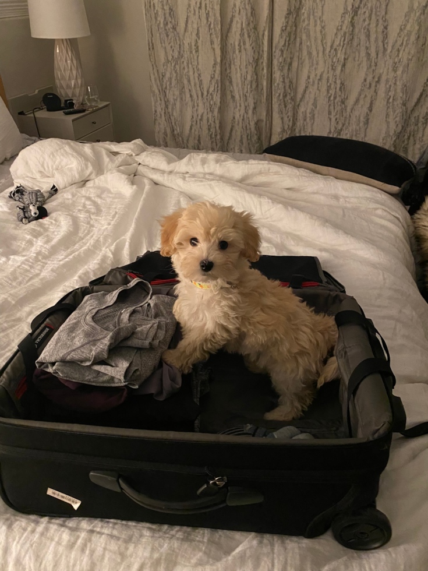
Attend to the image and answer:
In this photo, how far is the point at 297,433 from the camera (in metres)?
0.97

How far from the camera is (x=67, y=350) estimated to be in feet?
3.22

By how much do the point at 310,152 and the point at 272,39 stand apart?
1187 millimetres

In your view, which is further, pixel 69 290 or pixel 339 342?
pixel 69 290

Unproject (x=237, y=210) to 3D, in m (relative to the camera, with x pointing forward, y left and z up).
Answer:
(1.79, -0.11, 0.33)

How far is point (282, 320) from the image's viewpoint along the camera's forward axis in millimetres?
1075

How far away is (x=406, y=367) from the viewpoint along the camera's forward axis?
3.66 feet

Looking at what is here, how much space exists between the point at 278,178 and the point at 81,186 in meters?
0.99

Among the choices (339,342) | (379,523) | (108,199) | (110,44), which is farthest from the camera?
(110,44)

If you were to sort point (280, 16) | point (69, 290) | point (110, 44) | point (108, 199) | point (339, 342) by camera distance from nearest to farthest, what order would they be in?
point (339, 342), point (69, 290), point (108, 199), point (280, 16), point (110, 44)

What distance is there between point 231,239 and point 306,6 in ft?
8.11

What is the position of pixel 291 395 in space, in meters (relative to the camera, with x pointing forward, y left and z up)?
(1.11, -0.21, -0.30)

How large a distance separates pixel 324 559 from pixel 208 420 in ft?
1.42

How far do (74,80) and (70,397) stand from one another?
2.91 metres

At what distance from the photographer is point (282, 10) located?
8.92 feet

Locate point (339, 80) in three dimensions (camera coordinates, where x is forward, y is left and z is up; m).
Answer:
(2.88, -0.90, 1.46)

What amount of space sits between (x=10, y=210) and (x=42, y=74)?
220 cm

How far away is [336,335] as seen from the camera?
1141mm

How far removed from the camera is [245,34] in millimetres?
2822

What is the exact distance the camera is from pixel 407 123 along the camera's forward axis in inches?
115

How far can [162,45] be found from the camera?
10.0ft

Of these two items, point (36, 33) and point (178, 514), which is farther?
point (36, 33)

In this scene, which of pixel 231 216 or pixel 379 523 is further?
pixel 231 216
